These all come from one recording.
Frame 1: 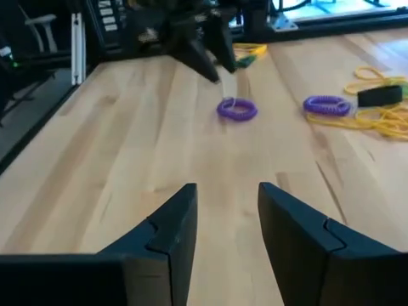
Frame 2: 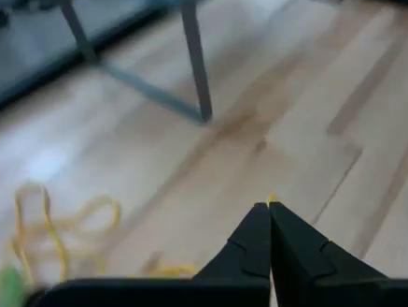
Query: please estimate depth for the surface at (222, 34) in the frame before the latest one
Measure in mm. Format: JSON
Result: {"estimate_mm": 341}
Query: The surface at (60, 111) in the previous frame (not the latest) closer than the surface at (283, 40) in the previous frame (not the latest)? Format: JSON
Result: {"estimate": true}
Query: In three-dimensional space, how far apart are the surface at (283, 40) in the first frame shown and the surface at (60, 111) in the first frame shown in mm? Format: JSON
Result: {"estimate_mm": 457}
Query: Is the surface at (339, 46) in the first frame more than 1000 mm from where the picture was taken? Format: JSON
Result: {"estimate": false}
